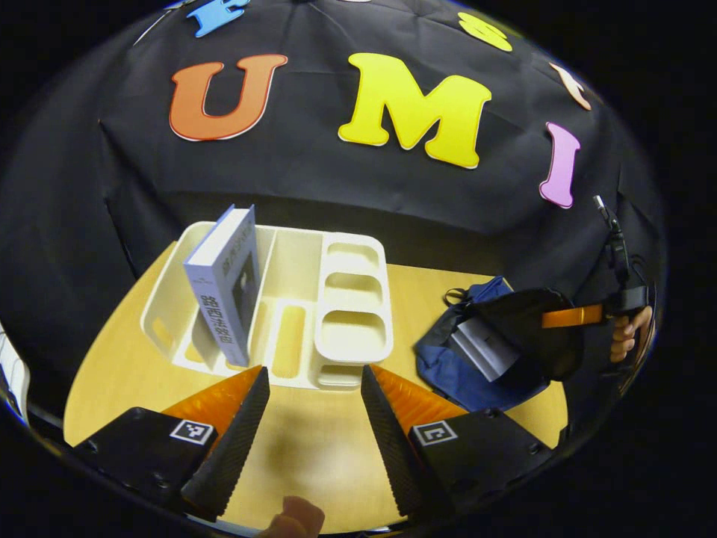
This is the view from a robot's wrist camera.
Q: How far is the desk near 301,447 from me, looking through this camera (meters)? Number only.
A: 0.248
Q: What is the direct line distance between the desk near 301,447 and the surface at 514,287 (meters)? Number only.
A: 0.811
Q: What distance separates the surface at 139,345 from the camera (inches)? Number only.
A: 11.0
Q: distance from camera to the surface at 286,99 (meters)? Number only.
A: 0.351
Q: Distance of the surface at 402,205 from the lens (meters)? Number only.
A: 0.528
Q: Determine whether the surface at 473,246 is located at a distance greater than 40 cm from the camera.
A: Yes.
